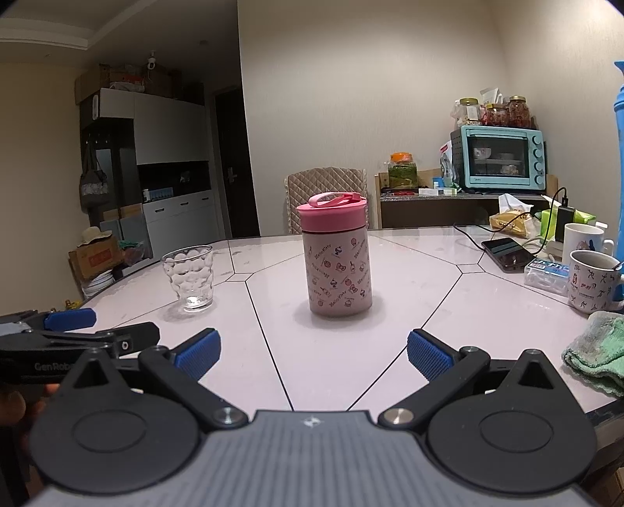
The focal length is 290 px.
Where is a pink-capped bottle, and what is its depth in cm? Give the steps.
Pixel: (338, 269)
Endpoints: (331, 191), (338, 317)
Apparent span = sqrt((338 - 331)**2 + (317 - 191)**2) = 126 px
Real span ~ 15.5 cm
Depth = focal length * real span / apparent span = 290 * 15.5 / 126 = 35.7 cm
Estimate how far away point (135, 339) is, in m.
0.157
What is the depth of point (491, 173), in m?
1.081
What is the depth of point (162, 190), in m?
2.584
